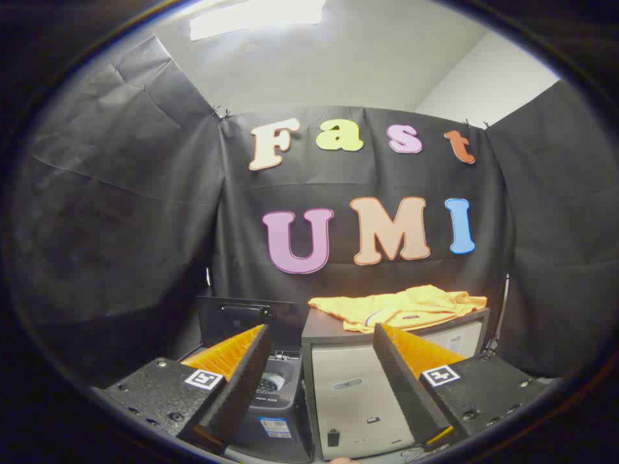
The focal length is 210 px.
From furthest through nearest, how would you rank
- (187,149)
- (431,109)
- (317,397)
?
(431,109)
(187,149)
(317,397)

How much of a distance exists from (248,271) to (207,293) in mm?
211

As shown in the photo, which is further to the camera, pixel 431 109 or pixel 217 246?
pixel 431 109

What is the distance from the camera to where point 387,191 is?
0.850 metres

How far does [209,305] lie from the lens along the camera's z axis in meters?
0.580

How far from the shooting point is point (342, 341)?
0.282 m

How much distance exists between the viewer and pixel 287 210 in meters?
0.871

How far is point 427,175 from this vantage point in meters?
0.856

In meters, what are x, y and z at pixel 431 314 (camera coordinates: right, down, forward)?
(0.219, 0.171, 0.309)

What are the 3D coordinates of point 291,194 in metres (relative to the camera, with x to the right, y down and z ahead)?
(-0.076, -0.182, 0.877)

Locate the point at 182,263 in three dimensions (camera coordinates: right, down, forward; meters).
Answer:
(-0.448, 0.121, 0.636)

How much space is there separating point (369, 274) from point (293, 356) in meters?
0.463

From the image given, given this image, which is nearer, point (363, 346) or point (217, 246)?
point (363, 346)

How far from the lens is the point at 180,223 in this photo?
0.656 meters

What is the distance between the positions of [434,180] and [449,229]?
276mm

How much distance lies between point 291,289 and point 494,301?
1041 millimetres

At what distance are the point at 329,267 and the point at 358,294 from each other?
0.570 ft

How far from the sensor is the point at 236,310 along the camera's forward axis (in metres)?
0.573

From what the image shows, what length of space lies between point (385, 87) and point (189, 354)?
251.9cm

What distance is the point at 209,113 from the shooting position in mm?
839

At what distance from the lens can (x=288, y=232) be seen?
33.81 inches

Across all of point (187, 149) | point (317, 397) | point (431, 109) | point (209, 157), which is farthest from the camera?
point (431, 109)

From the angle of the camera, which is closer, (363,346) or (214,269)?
(363,346)
